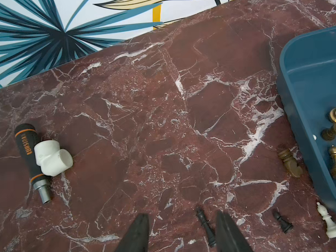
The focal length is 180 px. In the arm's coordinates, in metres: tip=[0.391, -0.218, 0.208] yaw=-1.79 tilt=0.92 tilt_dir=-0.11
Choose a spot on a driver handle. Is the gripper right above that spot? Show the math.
Driver handle: at (33, 157)
Where the gripper would land: (200, 213)
Gap right in the image ≈ -0.291 m
Gap up in the image ≈ 0.084 m
Image right, in the arm's axes = (cos(yaw), sin(yaw)) = (cos(-1.79), sin(-1.79)) = (-0.217, -0.976)
Image up, in the arm's axes = (-sin(yaw), cos(yaw)) = (0.976, -0.217)
Move = gap right × image right + gap up × image up = -0.291 × (-0.217, -0.976) + 0.084 × (0.976, -0.217) = (0.145, 0.266) m
New position = tip + move = (0.391, -0.218) + (0.145, 0.266) = (0.536, 0.048) m
Distance to move = √(0.145² + 0.266²) = 0.303 m
Lined up (within 0.02 m)? 0.303 ≥ 0.02, so no
